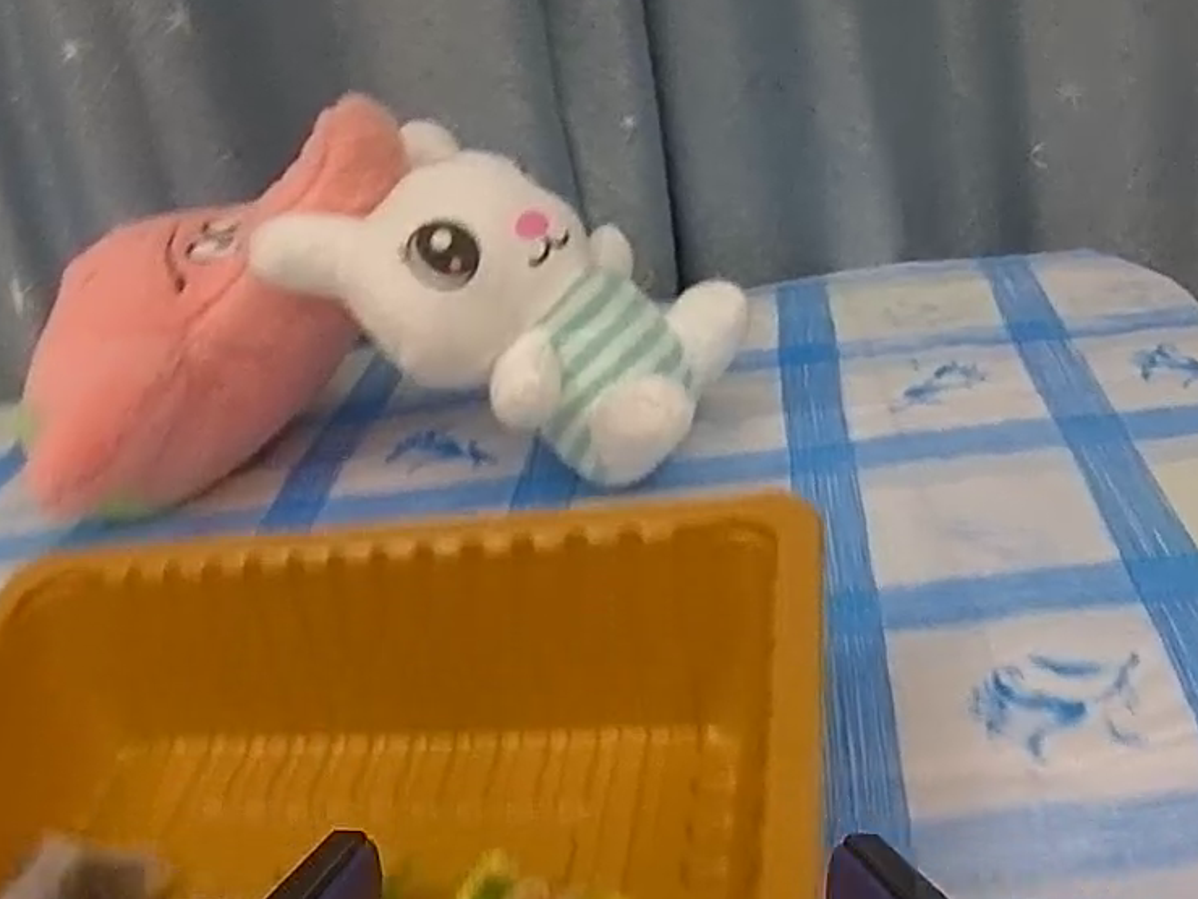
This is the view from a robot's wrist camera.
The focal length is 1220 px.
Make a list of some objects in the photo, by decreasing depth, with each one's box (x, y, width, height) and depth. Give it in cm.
1. pink plush toy: [23, 96, 383, 421]; 48.7 cm
2. white plush bunny: [248, 121, 498, 365]; 44.8 cm

